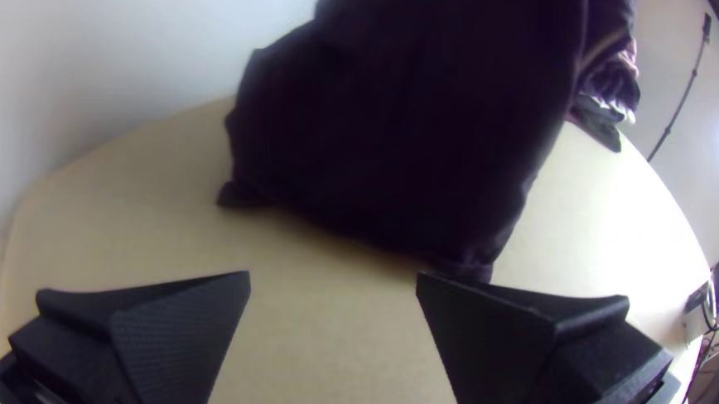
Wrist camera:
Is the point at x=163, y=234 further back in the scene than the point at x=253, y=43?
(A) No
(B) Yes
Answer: A
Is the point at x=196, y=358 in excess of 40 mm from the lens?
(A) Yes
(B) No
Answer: A
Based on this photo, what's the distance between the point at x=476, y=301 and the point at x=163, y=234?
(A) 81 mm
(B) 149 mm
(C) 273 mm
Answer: C
